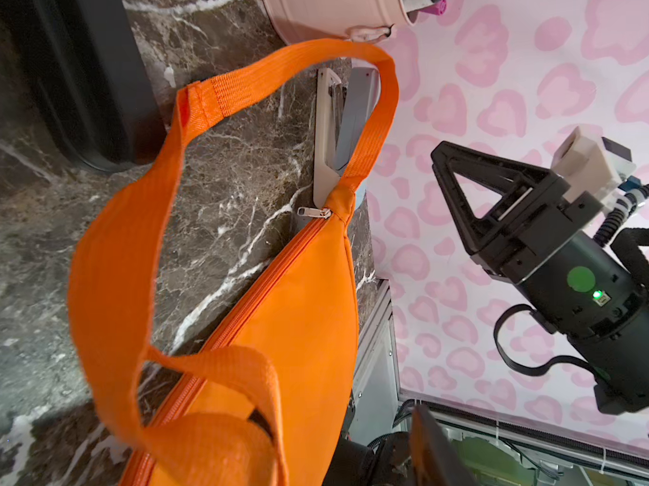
* **the orange bag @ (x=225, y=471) left-right relation to gripper:** left
